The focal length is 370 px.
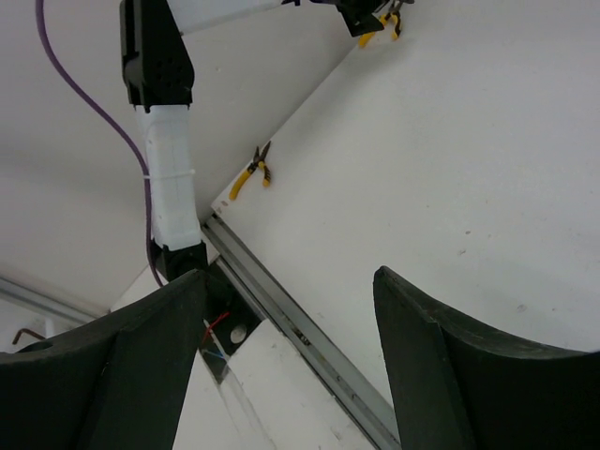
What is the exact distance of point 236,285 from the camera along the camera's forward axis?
622 mm

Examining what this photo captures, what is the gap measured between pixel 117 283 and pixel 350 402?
0.60 metres

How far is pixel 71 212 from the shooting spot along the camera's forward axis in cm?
69.8

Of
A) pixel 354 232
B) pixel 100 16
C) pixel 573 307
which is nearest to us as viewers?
pixel 573 307

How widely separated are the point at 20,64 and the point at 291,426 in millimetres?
669

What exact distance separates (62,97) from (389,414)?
69.0cm

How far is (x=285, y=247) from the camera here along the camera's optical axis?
60.9 centimetres

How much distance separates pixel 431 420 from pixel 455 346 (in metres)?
0.02

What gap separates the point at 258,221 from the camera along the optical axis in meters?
0.69

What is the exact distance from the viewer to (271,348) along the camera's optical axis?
0.51m

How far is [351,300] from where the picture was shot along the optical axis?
1.569 ft

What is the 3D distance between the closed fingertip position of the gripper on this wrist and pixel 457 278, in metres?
0.32

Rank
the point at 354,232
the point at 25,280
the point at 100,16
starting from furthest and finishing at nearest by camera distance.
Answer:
the point at 25,280 > the point at 100,16 > the point at 354,232

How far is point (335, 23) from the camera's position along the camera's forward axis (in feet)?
2.69

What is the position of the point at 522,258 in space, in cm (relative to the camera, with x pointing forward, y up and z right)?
(38.3, -3.2, 23.0)

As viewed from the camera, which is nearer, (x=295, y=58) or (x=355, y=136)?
(x=355, y=136)

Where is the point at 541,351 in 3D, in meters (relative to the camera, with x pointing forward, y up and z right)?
(0.065, -0.022, 0.043)

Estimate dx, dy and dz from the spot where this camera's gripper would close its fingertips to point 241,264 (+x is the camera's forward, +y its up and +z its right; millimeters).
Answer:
(505, -46, -101)

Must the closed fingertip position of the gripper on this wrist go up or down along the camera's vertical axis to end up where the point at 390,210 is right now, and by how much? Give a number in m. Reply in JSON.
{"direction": "up", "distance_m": 0.044}

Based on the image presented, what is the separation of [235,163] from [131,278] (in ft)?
1.12

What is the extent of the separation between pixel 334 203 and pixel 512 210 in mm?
260

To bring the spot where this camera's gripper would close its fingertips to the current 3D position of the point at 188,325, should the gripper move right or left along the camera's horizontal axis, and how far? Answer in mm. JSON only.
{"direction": "left", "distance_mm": 33}

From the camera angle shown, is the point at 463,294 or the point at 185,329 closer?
the point at 185,329

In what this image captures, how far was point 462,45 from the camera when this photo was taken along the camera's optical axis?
0.63 m

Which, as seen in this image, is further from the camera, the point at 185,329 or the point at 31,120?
the point at 31,120

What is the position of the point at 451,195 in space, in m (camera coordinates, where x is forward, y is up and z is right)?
(0.477, 0.042, 0.193)

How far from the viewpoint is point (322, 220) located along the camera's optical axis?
1.940ft
